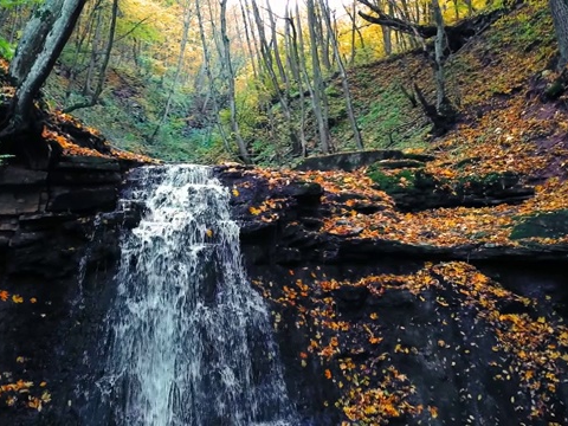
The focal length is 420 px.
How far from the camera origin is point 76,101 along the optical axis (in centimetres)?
1830

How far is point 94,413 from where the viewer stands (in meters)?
6.26

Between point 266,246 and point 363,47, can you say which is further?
point 363,47

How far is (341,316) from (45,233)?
204 inches

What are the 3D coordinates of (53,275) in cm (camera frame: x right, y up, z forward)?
(-385, -104, 684)

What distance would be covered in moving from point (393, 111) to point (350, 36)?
12615 millimetres

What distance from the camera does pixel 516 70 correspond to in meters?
12.9

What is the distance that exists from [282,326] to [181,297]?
6.00ft

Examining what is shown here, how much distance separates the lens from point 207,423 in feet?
20.9

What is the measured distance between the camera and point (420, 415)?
20.3 feet

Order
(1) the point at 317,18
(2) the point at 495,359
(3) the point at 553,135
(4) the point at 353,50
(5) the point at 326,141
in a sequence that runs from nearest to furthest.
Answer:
(2) the point at 495,359, (3) the point at 553,135, (5) the point at 326,141, (1) the point at 317,18, (4) the point at 353,50

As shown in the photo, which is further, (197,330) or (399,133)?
(399,133)

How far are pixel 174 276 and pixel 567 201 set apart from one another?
7117mm

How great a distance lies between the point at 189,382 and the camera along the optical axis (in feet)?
21.9

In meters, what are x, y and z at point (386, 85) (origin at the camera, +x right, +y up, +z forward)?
(4.37, 5.47, 18.38)

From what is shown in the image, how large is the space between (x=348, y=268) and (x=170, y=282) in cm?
318

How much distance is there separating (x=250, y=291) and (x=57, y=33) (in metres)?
5.05

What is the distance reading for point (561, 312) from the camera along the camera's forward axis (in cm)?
635

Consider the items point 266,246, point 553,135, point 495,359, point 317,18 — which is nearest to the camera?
point 495,359

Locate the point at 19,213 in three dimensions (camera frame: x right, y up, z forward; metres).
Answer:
(-4.29, -0.01, 6.60)

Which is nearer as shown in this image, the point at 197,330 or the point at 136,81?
the point at 197,330

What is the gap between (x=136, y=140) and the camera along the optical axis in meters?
20.9

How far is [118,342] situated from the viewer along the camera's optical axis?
22.6 ft
